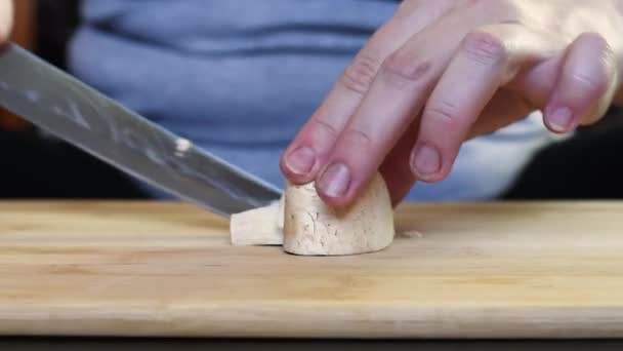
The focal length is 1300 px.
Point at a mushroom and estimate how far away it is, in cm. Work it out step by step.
Pixel: (321, 223)
Endpoints: (231, 227), (392, 219)
Span in the image = √((392 - 231)² + (227 - 219)²) = 161 px
Physical span ≈ 6.5 cm
Depth = focal length · physical span / span in the image = 1300 · 6.5 / 161 = 52.5 cm
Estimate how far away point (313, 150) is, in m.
0.520
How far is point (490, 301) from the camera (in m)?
0.441
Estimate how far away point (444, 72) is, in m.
0.513
